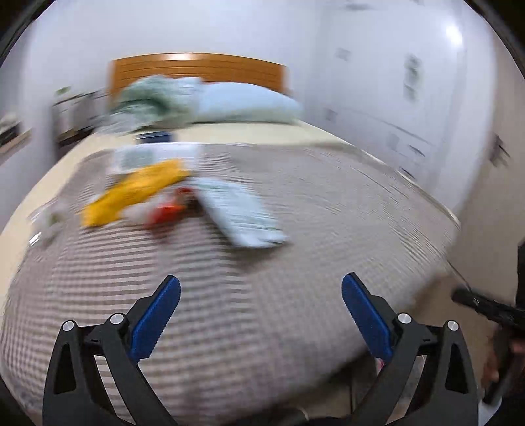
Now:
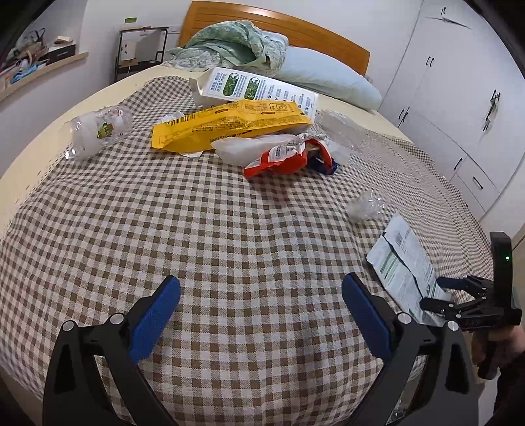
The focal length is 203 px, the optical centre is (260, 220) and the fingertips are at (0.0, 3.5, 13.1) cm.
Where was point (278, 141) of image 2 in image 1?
[160, 199]
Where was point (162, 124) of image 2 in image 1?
[90, 205]
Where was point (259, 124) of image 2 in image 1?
[152, 188]
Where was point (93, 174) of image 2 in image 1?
[52, 252]
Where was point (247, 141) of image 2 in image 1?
[142, 205]
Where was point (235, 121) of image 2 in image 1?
[136, 191]
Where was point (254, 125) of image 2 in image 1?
[148, 189]
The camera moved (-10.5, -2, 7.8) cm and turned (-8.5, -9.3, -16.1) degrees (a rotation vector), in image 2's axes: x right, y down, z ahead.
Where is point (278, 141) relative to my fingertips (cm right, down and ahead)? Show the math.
Match in image 1: (160, 199)
Lens distortion: too large to triangulate
Depth ≈ 22.7 cm
Right of the camera ≈ 2.2 cm
Down from the camera ≈ -9.4 cm
From the fingertips = (right, down, depth) − fingertips = (2.2, -9.4, 22.7) − (0.0, 3.5, 13.1) = (2.2, -12.9, 9.6) cm
Between the fingers? no
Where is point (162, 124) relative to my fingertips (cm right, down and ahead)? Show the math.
Match in image 1: (90, 205)
Lens distortion: too large to triangulate
Depth ≈ 23.5 cm
Right of the camera ≈ -13.5 cm
Down from the camera ≈ -13.3 cm
From the fingertips = (right, down, depth) − fingertips = (-13.5, -13.3, 23.5) − (0.0, 3.5, 13.1) = (-13.5, -16.8, 10.4) cm
Between the fingers? no
